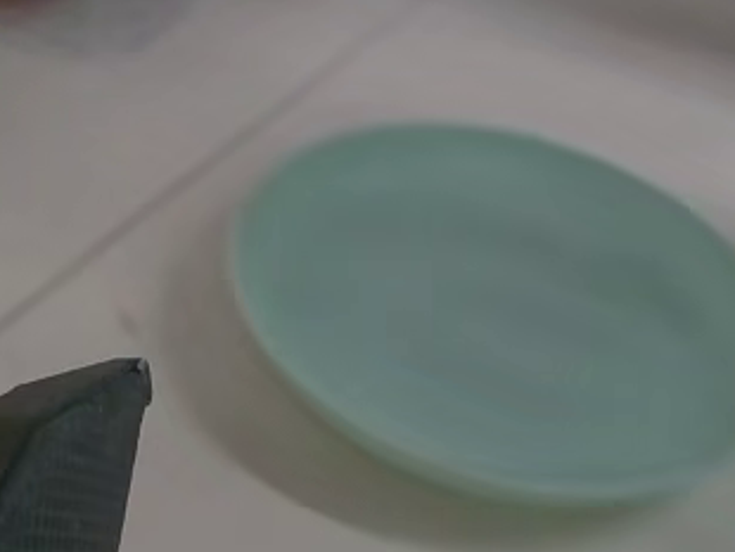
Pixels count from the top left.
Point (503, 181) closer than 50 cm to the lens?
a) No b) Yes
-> b
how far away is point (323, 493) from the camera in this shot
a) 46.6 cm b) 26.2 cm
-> b
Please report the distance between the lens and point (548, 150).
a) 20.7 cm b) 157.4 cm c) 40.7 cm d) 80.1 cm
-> c
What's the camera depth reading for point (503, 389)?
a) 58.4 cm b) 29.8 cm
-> b
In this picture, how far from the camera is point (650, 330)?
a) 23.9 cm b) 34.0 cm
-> b
